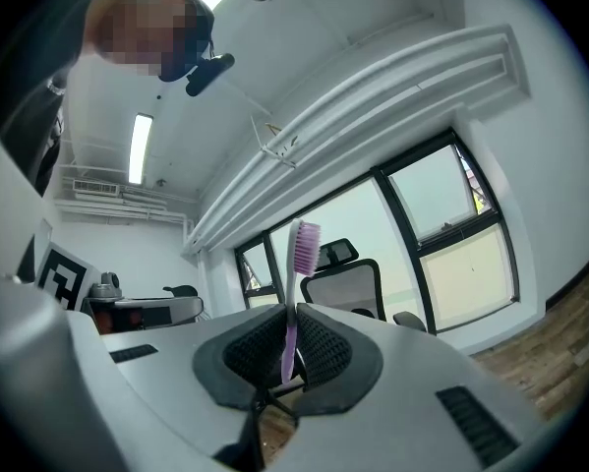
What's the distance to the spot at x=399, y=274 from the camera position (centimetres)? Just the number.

122.6

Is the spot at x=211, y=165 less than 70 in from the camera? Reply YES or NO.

NO

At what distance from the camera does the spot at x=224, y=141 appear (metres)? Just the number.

2.063

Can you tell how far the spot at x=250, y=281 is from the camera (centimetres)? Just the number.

260.0

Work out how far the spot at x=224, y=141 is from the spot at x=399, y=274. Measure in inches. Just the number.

119.9

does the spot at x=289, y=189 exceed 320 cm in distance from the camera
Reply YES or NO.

NO

